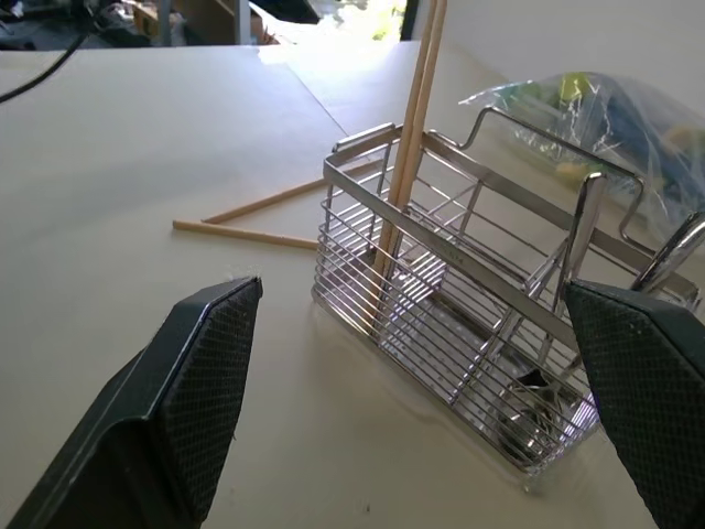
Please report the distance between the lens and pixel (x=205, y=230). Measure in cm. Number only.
40.5

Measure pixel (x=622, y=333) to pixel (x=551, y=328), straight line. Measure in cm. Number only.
12.0

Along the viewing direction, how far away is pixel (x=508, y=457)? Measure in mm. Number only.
280

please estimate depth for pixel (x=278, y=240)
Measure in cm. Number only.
40.7

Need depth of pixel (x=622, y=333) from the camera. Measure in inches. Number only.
3.1

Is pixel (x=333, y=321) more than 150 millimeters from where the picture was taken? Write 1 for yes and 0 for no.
1

